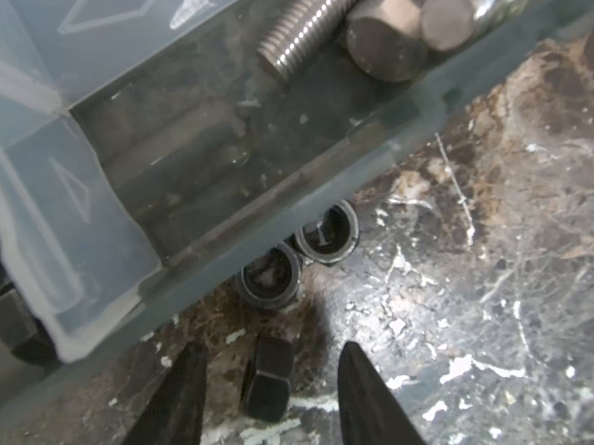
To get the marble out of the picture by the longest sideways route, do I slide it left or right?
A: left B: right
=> A
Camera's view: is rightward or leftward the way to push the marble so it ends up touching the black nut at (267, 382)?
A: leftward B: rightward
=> A
